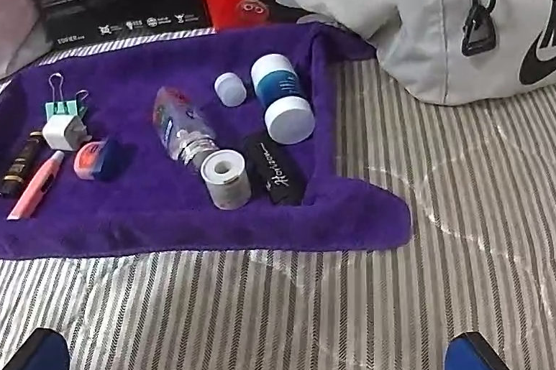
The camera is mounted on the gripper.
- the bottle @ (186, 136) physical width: 1.4 in
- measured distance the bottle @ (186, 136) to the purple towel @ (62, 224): 4.3 in
